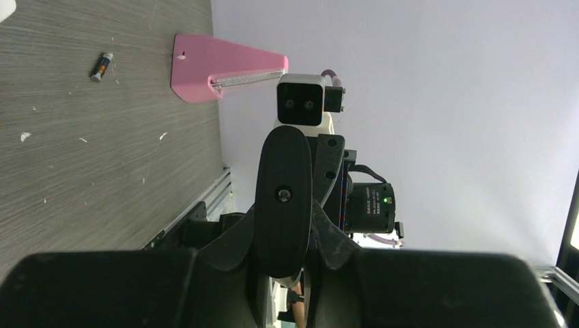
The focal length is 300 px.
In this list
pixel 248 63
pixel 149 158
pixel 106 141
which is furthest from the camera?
pixel 248 63

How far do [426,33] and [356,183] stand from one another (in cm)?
55.2

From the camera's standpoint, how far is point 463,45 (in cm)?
69.3

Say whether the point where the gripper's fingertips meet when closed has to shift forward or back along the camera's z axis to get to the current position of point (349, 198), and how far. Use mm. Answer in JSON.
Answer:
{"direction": "forward", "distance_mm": 165}

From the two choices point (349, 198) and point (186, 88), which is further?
point (186, 88)

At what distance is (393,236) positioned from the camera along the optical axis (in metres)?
0.535

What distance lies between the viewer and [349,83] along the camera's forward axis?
2.433 feet

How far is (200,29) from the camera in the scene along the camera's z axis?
63.4cm

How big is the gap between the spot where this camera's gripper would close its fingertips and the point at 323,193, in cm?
6.6

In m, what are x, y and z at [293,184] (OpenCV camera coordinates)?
(0.001, 0.006, 0.083)

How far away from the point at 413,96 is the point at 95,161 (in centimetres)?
68.8

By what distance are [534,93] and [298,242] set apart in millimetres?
887

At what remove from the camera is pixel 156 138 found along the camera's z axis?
473 millimetres

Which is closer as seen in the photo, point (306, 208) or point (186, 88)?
point (306, 208)

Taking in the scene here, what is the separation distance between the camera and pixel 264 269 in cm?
7.8

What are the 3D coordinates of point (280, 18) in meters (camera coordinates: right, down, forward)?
(-0.021, -0.355, 0.711)

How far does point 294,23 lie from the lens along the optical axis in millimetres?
713

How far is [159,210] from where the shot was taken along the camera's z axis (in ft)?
1.578

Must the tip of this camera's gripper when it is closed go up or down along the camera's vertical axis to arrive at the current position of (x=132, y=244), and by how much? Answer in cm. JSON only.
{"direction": "down", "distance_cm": 9.4}

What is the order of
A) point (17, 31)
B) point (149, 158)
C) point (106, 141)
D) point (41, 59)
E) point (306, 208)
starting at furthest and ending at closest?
point (149, 158), point (106, 141), point (41, 59), point (17, 31), point (306, 208)

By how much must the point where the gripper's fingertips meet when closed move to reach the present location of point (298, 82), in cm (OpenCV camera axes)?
(1.1, -9.1, 11.0)

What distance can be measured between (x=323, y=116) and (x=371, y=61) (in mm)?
518

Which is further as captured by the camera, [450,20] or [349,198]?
[450,20]

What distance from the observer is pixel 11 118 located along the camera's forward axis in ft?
0.815

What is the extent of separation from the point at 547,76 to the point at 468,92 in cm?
17.7

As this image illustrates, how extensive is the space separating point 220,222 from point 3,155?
344mm

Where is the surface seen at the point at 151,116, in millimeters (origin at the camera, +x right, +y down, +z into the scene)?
(-215, -75, 458)
